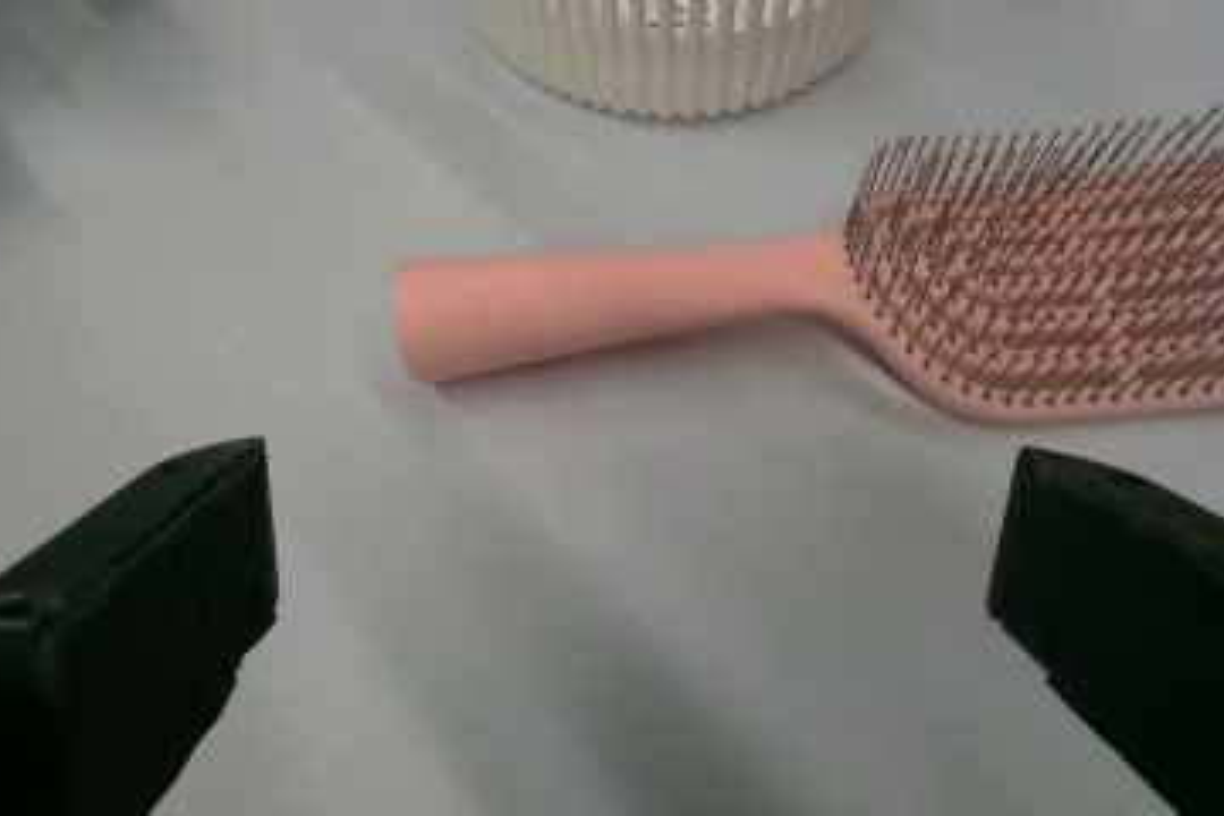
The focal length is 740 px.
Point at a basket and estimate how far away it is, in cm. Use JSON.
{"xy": [678, 52], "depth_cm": 20.5}
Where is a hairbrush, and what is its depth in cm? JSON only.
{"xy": [790, 287], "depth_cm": 16.9}
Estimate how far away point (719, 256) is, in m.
0.171
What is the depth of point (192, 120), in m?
0.256
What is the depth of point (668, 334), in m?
0.189
